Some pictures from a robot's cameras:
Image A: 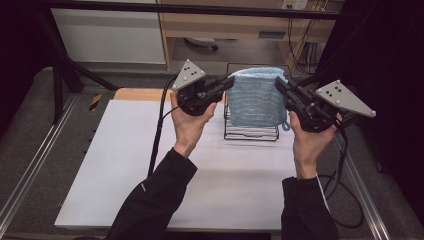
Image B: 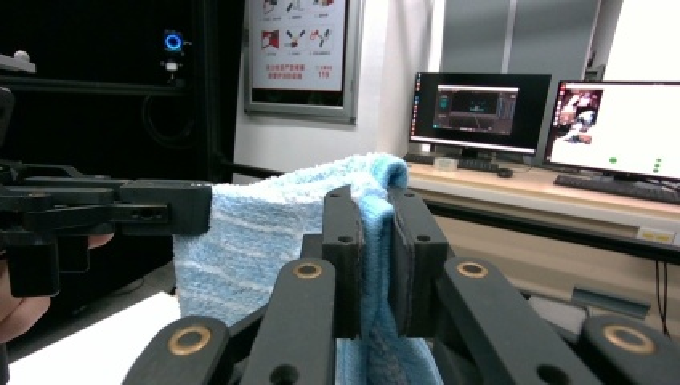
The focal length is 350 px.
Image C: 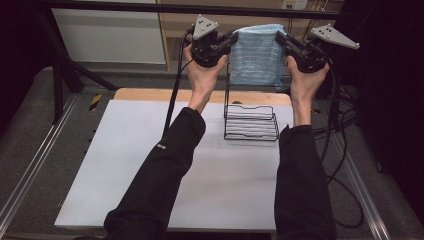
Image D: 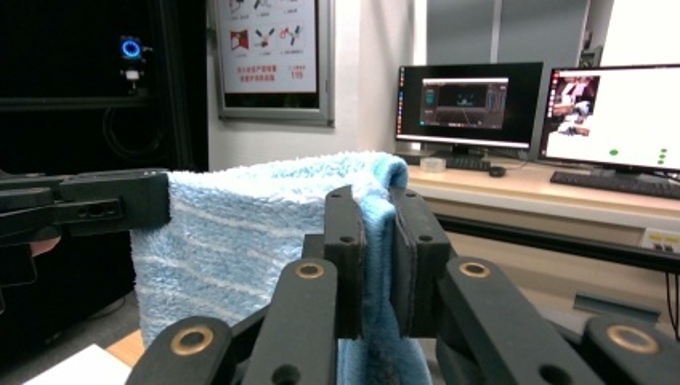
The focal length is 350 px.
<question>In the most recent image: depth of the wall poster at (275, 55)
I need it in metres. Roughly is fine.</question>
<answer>It's 1.5 m away.</answer>
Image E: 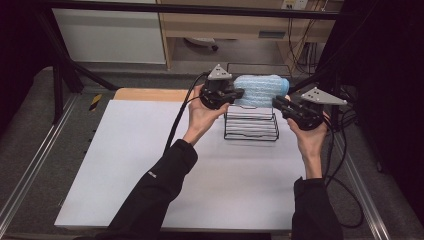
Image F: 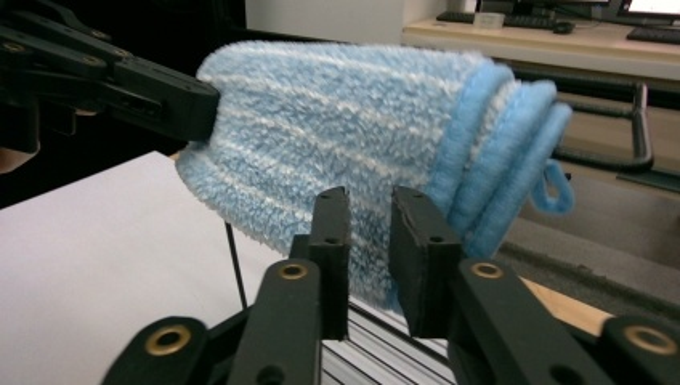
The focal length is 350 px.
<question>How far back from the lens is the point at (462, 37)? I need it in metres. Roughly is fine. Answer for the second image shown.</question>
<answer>Maybe 1.8 m.</answer>
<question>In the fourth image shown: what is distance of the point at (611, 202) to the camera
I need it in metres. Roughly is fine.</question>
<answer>1.1 m, roughly.</answer>
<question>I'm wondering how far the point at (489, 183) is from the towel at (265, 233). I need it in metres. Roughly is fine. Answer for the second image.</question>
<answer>Roughly 1.3 m in a straight line.</answer>
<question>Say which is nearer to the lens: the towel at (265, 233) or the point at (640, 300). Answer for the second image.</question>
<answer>Looks like the towel at (265, 233).</answer>
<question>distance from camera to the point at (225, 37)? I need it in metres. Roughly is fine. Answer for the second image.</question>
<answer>About 1.5 m from the camera.</answer>
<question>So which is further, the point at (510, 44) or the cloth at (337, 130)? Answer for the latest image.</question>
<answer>The point at (510, 44), I'd say.</answer>
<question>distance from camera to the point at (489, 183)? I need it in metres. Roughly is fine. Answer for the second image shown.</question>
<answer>1.3 m from the camera.</answer>
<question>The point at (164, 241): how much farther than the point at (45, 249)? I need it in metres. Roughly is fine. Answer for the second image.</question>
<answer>Roughly 1.6 m farther from the camera.</answer>
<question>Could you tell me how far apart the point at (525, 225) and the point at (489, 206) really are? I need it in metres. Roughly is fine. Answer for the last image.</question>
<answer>1.5 m</answer>
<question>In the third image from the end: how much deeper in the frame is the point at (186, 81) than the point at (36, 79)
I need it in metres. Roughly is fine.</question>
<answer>Around 0.3 m, I think.</answer>
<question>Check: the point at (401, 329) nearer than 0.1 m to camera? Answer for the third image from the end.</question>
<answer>yes</answer>
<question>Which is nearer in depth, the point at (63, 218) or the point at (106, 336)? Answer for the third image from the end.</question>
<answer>The point at (63, 218) is closer.</answer>
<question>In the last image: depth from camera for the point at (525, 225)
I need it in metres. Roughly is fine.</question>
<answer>Approximately 1.5 m.</answer>
